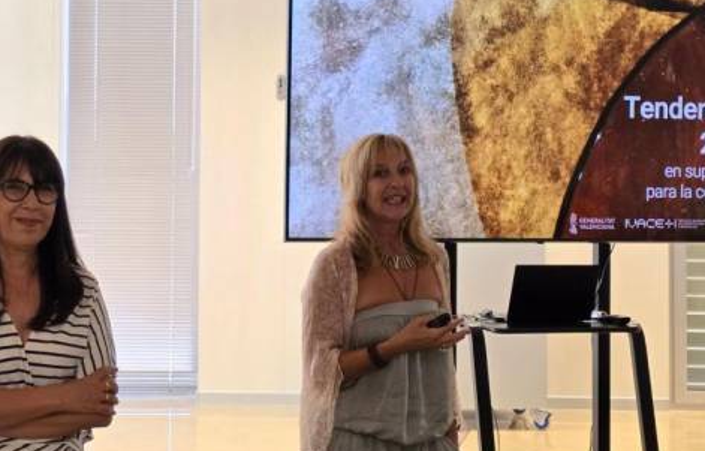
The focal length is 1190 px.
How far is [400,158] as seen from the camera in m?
3.07

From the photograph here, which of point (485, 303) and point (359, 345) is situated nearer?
point (359, 345)

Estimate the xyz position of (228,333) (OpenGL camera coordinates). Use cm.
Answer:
(-84, -73, -811)

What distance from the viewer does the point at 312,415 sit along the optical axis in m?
2.96

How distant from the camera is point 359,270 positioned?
3.02 metres

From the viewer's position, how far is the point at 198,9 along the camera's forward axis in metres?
8.17

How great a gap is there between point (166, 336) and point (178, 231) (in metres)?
0.73

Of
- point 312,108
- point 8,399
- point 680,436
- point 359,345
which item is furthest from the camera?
point 680,436

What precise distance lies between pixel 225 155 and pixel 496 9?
338 cm

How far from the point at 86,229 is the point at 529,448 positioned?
135 inches

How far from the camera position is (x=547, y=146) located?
16.9 ft

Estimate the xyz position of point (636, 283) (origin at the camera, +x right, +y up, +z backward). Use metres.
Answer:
(1.95, -0.40, -8.20)

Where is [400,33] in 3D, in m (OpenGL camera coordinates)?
(0.20, 0.81, -5.03)

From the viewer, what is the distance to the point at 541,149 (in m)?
5.14

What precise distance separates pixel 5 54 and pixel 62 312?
615cm

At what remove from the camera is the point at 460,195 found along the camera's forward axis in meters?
5.04

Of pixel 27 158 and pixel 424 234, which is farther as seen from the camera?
pixel 424 234

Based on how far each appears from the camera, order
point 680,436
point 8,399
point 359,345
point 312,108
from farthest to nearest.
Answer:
point 680,436 → point 312,108 → point 359,345 → point 8,399

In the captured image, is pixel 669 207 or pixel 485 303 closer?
pixel 669 207

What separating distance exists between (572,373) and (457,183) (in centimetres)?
350

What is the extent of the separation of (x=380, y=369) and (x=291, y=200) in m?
2.05

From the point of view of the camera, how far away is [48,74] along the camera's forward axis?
803 centimetres

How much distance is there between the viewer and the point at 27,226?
2.27 m
